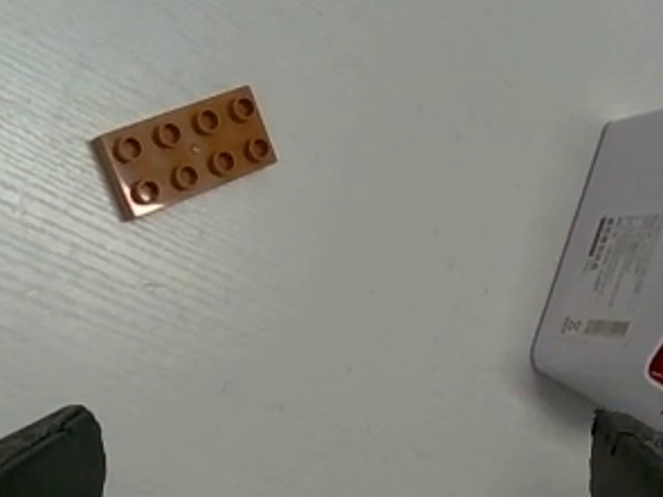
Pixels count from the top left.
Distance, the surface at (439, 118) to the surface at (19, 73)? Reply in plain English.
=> Estimated: 0.182 metres.
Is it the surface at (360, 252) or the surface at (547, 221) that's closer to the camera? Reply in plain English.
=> the surface at (360, 252)
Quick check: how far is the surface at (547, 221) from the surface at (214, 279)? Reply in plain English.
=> I'd say 0.182 metres.
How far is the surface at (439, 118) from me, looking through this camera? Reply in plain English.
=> Estimated at 0.407 metres.
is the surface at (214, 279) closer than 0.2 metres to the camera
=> no
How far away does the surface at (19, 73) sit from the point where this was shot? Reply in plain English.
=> It's roughly 0.312 metres from the lens.
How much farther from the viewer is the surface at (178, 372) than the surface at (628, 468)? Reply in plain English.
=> Roughly 0.213 metres.
